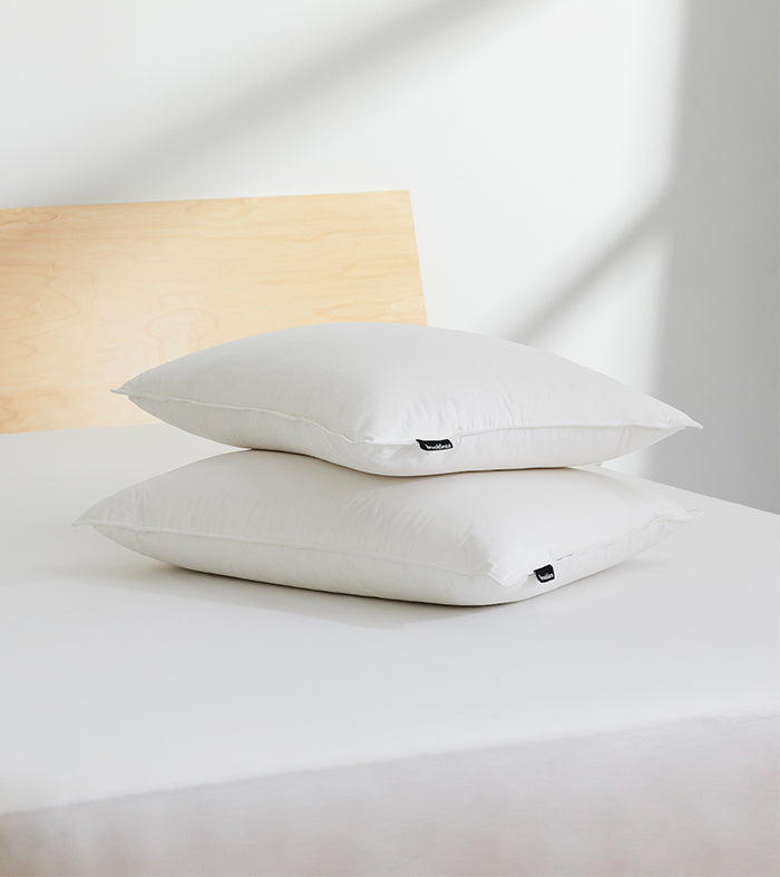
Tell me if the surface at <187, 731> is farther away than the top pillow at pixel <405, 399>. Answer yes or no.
No.
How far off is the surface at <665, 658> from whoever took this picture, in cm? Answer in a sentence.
From where the picture was taken, the surface at <665, 658> is about 172.2cm away.
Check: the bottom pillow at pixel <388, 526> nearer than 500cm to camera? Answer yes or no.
Yes.
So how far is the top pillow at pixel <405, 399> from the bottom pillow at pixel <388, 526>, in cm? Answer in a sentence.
The Euclidean distance from the top pillow at pixel <405, 399> to the bottom pillow at pixel <388, 526> measures 14.9cm.
